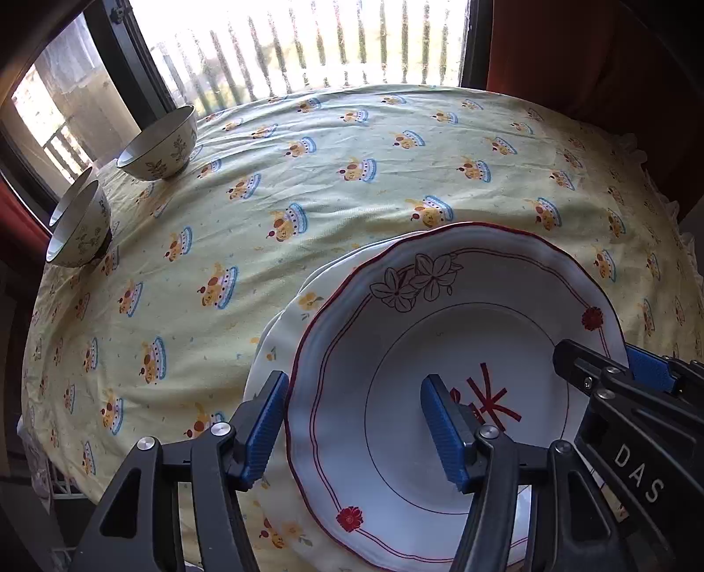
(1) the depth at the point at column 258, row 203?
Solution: 23.2 centimetres
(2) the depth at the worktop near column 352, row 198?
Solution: 22.2 centimetres
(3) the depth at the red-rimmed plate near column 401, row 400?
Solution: 12.6 centimetres
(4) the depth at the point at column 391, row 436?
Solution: 12.1 centimetres
